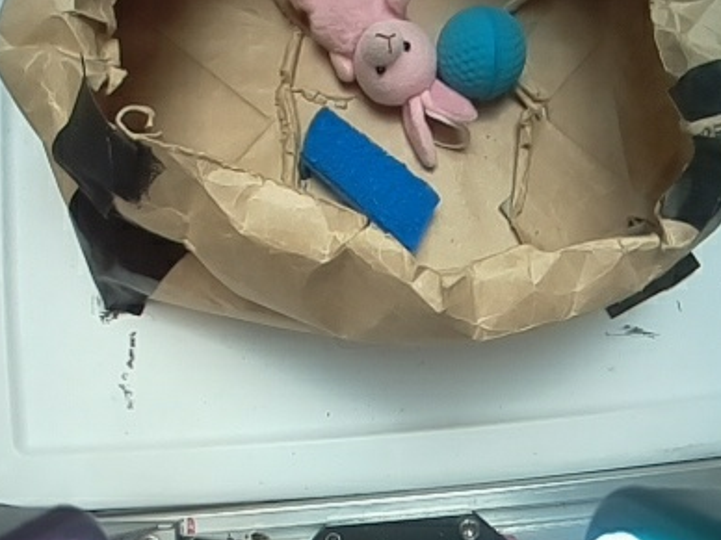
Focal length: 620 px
Q: If I'm looking through this camera, how far away is the spot at (353, 36)?
A: About 28 cm.
Q: Find the distance between the spot at (649, 182) and the camera.
A: I'd say 28 cm.
Q: Compute the depth of the spot at (4, 284) in camera coordinates.
A: The spot at (4, 284) sits about 27 cm away.
Q: distance from camera to the spot at (43, 270)?
A: Approximately 27 cm.
Q: Need depth of the spot at (36, 442) from the camera.
A: Approximately 26 cm.
